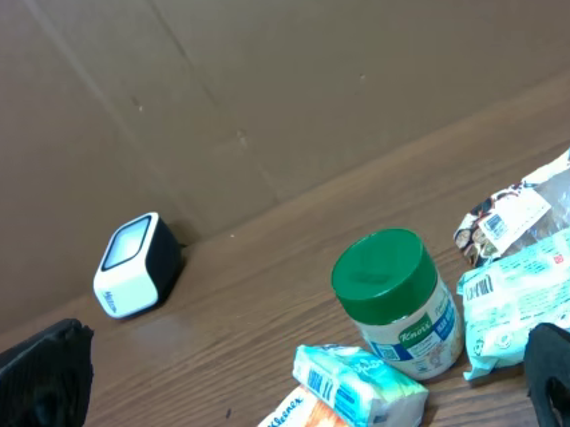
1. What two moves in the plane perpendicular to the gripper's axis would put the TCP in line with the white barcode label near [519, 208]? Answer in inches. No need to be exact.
Shift 6in to the right and 3in down.
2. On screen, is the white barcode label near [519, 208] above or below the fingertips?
The white barcode label near [519, 208] appears above the fingertips in the picture.
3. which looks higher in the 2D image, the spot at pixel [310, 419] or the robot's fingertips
In the 2D image, the robot's fingertips appear higher than the spot at pixel [310, 419].
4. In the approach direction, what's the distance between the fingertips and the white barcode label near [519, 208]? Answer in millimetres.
Still 218mm.
